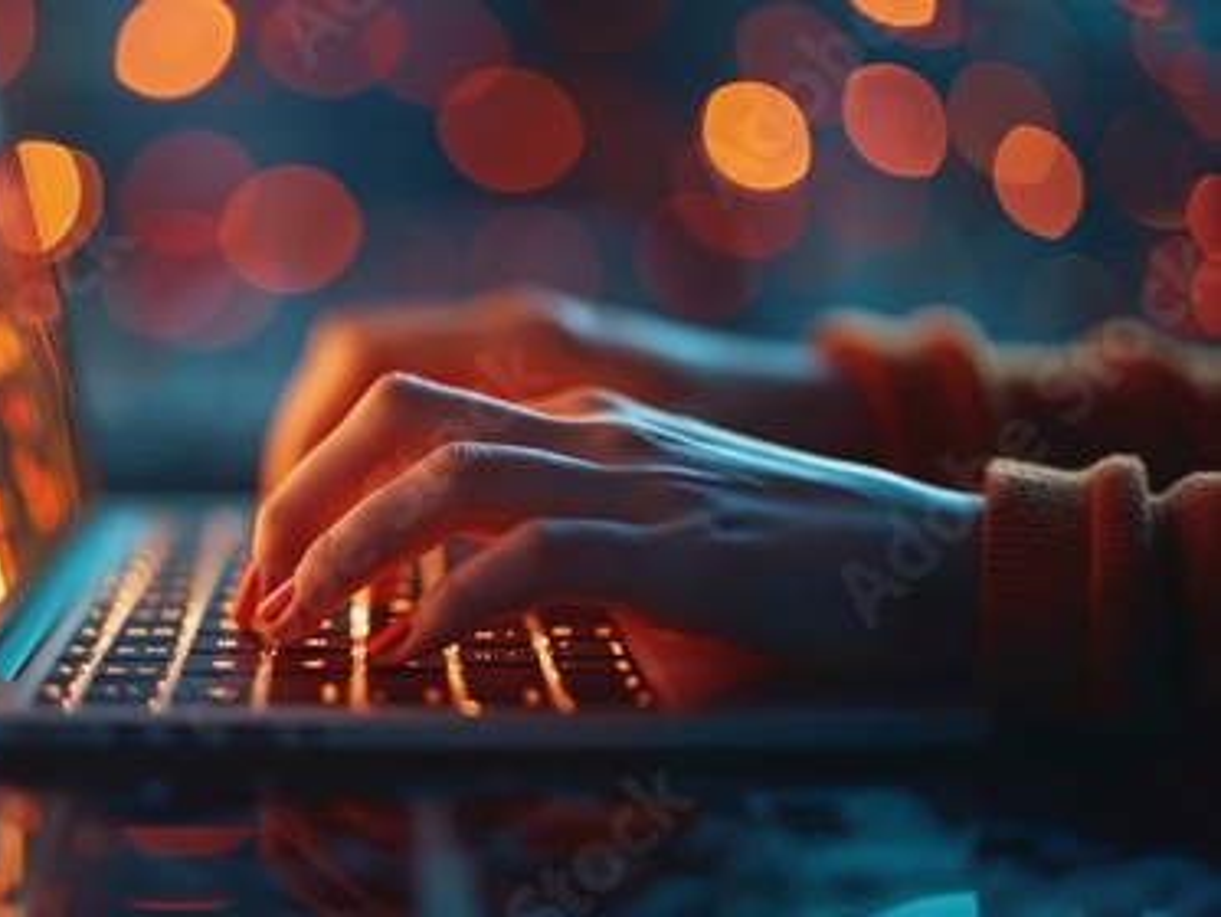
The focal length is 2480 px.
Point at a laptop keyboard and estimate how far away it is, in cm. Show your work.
Position in the image: (322, 669)
Edges: (80, 630), (643, 676)
Size in the image = sqrt((643 - 80)**2 + (676 - 630)**2) = 565 px
Physical size ~ 12.5 cm
Distance = focal length * physical size / size in the image = 2480 * 12.5 / 565 = 54.9 cm
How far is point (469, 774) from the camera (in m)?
0.510
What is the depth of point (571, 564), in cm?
52.8
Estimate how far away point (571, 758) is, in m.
0.514
